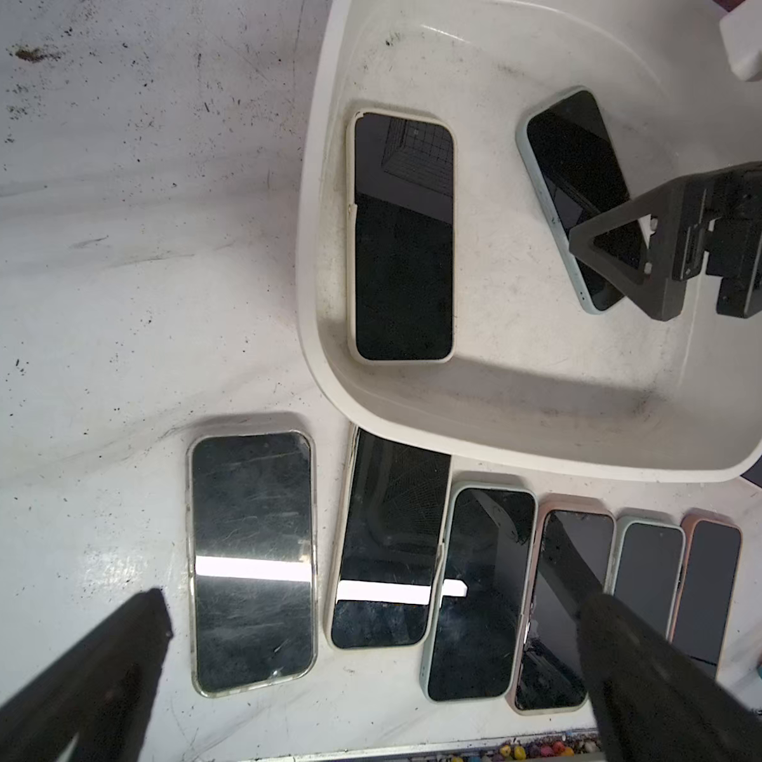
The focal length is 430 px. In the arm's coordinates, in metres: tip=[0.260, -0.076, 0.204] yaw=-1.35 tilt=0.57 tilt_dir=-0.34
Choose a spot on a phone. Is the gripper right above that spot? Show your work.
Phone: at (399, 147)
Going straight down, the gripper lands at: (284, 464)
Offset right in the image ≈ 0.073 m
Offset up in the image ≈ 0.193 m
Image right, in the arm's axes = (cos(yaw), sin(yaw)) = (cos(-1.35), sin(-1.35)) = (0.219, -0.976)
Image up, in the arm's axes = (-sin(yaw), cos(yaw)) = (0.976, 0.219)
Move = offset right · image right + offset up · image up = 0.073 · (0.219, -0.976) + 0.193 · (0.976, 0.219) = (0.204, -0.029) m
New position = tip + move = (0.260, -0.076) + (0.204, -0.029) = (0.464, -0.105) m
Length of the move = √(0.204² + (-0.029)²) = 0.206 m
Lined up (within 0.02 m)? 0.206 ≥ 0.02, so no
